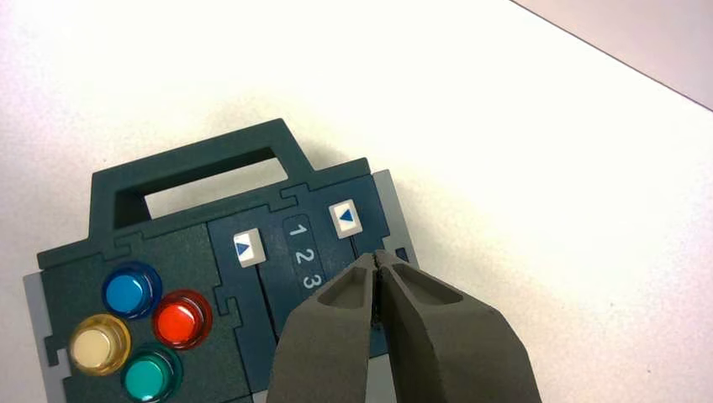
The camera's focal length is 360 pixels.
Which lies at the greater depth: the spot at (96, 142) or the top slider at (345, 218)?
the spot at (96, 142)

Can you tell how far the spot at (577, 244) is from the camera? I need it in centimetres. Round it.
29 cm

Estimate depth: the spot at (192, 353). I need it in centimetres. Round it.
20 cm

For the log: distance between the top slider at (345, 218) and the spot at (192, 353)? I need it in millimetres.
114 mm

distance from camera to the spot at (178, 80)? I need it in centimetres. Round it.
30 cm

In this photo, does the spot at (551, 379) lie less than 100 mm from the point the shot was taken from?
nope

